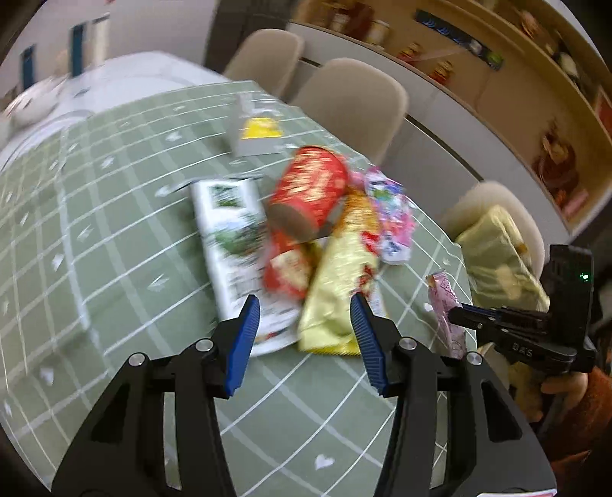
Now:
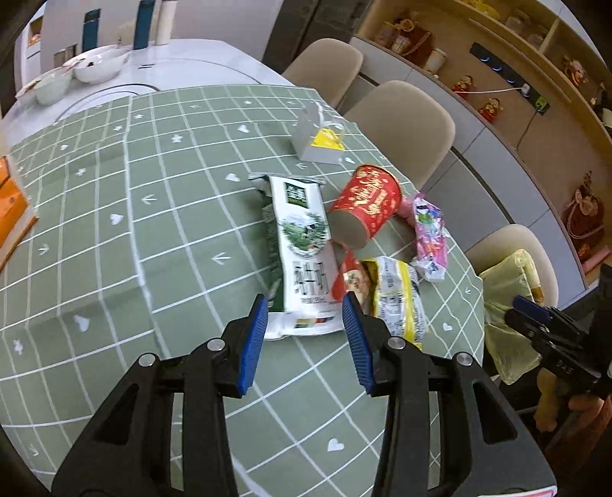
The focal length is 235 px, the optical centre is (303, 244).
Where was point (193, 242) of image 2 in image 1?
[132, 269]
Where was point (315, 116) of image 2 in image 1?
[245, 106]
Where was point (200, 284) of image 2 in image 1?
[141, 315]
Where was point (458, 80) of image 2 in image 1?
[404, 48]
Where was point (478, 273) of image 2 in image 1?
[455, 240]
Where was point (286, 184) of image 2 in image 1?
[212, 188]
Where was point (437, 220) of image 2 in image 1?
[398, 196]
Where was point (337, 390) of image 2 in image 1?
[312, 404]
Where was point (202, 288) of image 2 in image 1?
[146, 318]
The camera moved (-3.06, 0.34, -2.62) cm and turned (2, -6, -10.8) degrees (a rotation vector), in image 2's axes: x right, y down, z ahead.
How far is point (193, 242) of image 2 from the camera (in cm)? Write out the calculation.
In image 1: (132, 269)
Lens distortion: too large to triangulate
Depth ≈ 19.8 cm
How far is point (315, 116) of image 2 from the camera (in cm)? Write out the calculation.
In image 1: (245, 106)
Lens distortion: too large to triangulate
Depth ≈ 27.2 cm
